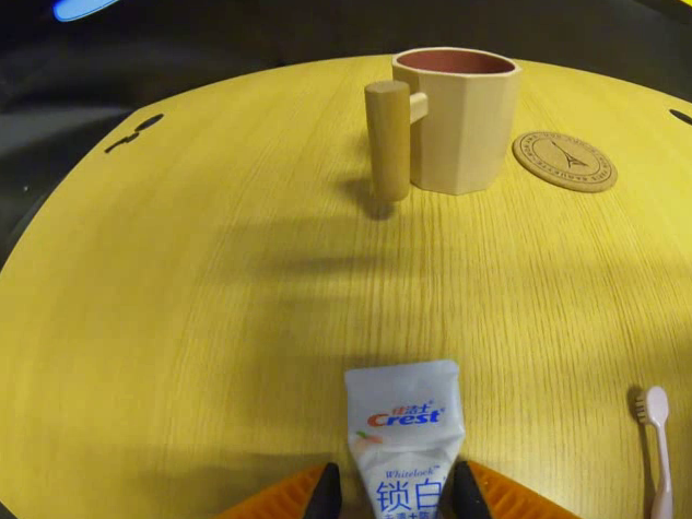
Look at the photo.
How far away does the toothpaste @ (406, 487) sit from the point where this was shot in centimeters? Use a full sentence.
The camera sees the toothpaste @ (406, 487) at a depth of 10.2cm.
Between the point at (383, 220) and the point at (398, 450), what's closest to the camera? Use a full sentence.
From the camera's viewpoint, the closer of the point at (383, 220) and the point at (398, 450) is the point at (398, 450).
What distance separates the point at (383, 220) from the toothpaste @ (406, 487) in centimeters? Use a full sentence.
A string stretched from the point at (383, 220) to the toothpaste @ (406, 487) would measure 17.5cm.
Compute the depth of the point at (429, 499) in camera coordinates. I need it in centimeters. Use a full sentence.
Along the camera's viewing axis, the point at (429, 499) is 9.8cm out.
When you look at this picture and think about how far things are from the camera, which would you say is nearer, the point at (436, 275) or the point at (176, 184)? Use a full sentence.
The point at (436, 275) and the point at (176, 184) differ in depth, and the closer of them is the point at (436, 275).
Next, the distance between the point at (356, 473) and the point at (354, 96). I need it in centimeters. Use a full sentence.
A straight line from the point at (356, 473) to the point at (354, 96) would be 40.3cm long.
Between the point at (354, 96) and the point at (356, 473), what's closest to the camera? Use a full sentence.
Of the point at (354, 96) and the point at (356, 473), the shallower in depth is the point at (356, 473).
